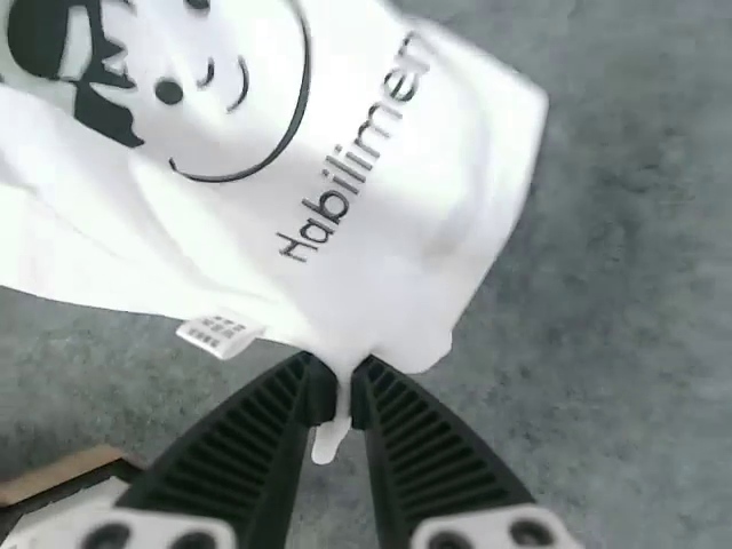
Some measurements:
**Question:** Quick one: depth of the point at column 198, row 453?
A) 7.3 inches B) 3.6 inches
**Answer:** B

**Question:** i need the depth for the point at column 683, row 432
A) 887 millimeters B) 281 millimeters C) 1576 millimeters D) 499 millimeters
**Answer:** B

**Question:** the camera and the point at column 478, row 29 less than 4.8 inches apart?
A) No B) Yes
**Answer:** A

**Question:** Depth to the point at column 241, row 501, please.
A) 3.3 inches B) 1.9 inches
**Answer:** A

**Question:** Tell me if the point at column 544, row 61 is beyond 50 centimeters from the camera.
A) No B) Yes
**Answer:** A

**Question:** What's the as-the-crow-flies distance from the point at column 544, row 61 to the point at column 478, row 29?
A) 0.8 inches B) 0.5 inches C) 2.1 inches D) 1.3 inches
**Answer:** D

